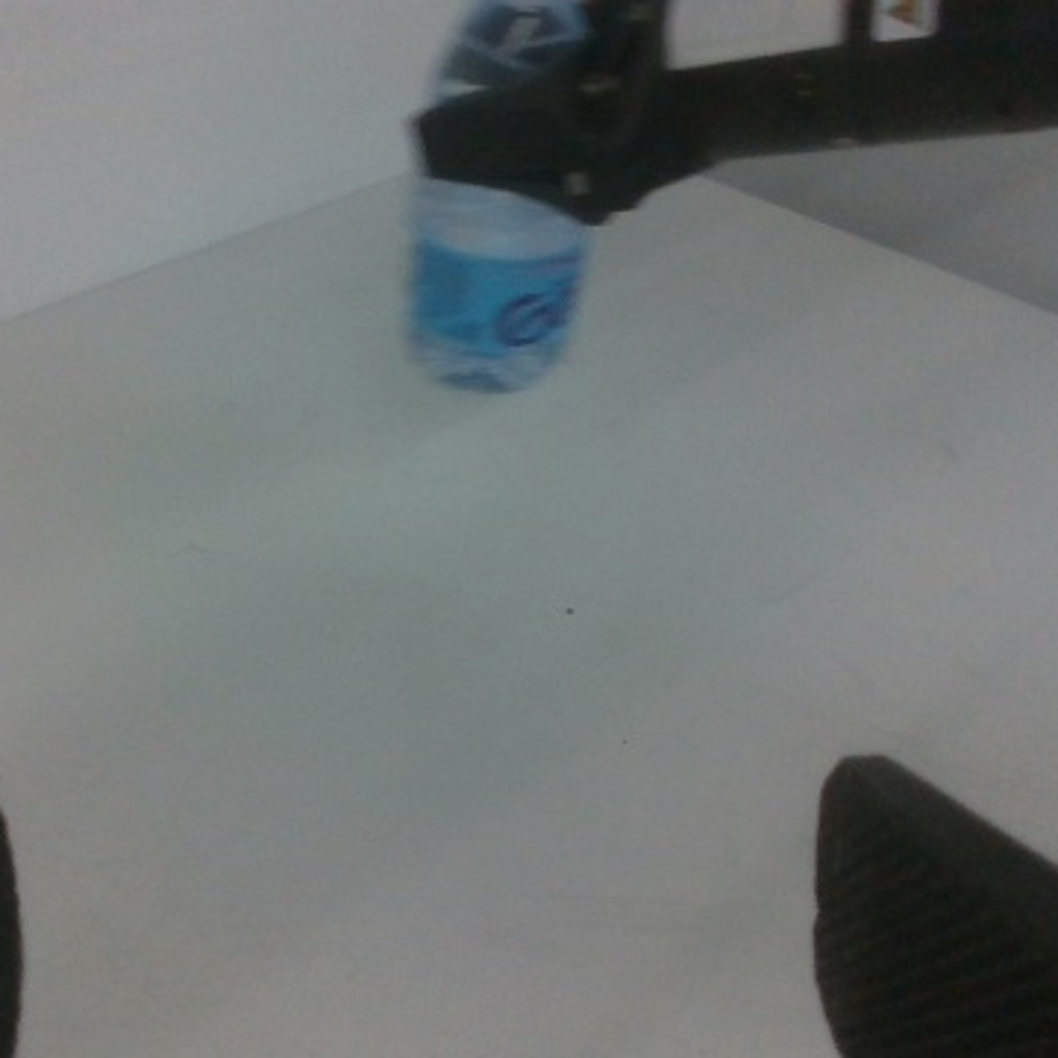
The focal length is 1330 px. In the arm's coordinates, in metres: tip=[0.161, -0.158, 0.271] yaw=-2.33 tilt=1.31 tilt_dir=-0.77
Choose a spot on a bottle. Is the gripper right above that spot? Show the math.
Bottle: at (495, 289)
Spot straight below the gripper: below the picture
Offset right in the picture ≈ 0.048 m
Offset up in the picture ≈ 0.413 m
Picture right, in the arm's axes = (cos(yaw), sin(yaw)) = (cos(-2.33), sin(-2.33)) = (-0.688, -0.725)
Picture up, in the arm's axes = (-sin(yaw), cos(yaw)) = (0.725, -0.688)
Move = offset right · picture right + offset up · picture up = 0.048 · (-0.688, -0.725) + 0.413 · (0.725, -0.688) = (0.266, -0.319) m
New position = tip + move = (0.161, -0.158) + (0.266, -0.319) = (0.427, -0.477) m
Length of the move = √(0.266² + (-0.319)²) = 0.415 m
Lined up (within 0.02 m)? 0.415 ≥ 0.02, so no
